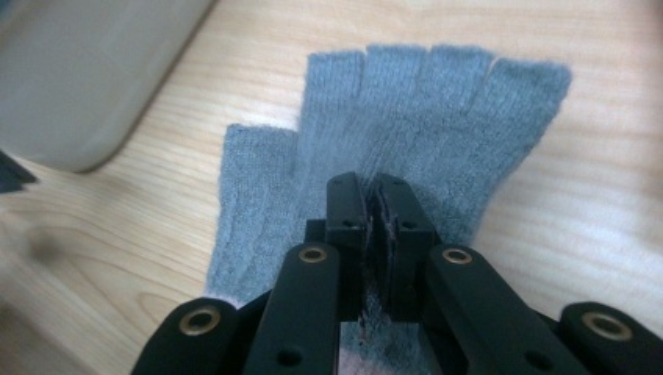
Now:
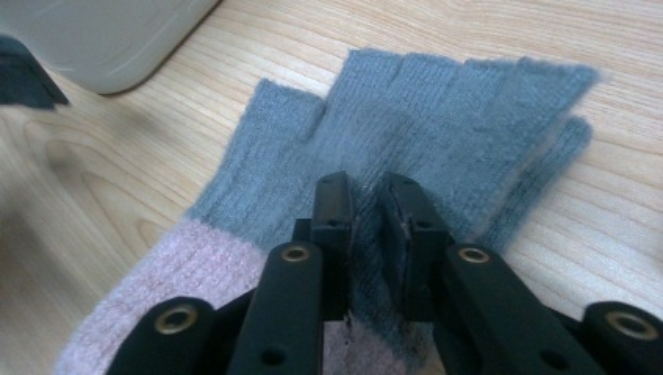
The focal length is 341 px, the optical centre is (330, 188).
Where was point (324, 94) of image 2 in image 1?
[297, 127]
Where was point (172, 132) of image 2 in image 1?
[155, 197]
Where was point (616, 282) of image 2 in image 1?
[611, 264]
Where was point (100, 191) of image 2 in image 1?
[93, 272]
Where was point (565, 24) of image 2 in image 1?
[509, 25]
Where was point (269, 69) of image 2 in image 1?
[240, 117]
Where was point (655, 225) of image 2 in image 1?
[633, 203]
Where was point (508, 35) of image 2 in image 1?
[460, 44]
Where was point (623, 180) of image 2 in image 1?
[594, 165]
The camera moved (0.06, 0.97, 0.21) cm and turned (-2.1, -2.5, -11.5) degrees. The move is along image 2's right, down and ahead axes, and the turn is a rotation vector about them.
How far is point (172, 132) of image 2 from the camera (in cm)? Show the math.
Same point in image 1: (155, 197)
Lens distortion: small
Without the rotation = (155, 197) rotated by (2.1, 2.5, 11.5) degrees = (176, 152)
Parallax in y = 152 − 132 = 20 px
Pixels from centre = 152 − 188 = -36 px
Depth = (focal length × move down − pixels from centre × move ahead) / parallax = (341 × 0.97 − (-36) × 0.21) / 20 = (330.77 − (-7.56)) / 20 = 338.33 / 20 = 16.9 cm
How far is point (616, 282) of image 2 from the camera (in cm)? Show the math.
Same point in image 1: (611, 264)
Lens distortion: small
Without the rotation = (611, 264) rotated by (2.1, 2.5, 11.5) degrees = (613, 311)
Parallax in y = 311 − 282 = 29 px
Pixels from centre = 311 − 188 = 123 px
Depth = (focal length × move down − pixels from centre × move ahead) / parallax = (341 × 0.97 − 123 × 0.21) / 29 = (330.77 − 25.83) / 29 = 304.94 / 29 = 10.5 cm
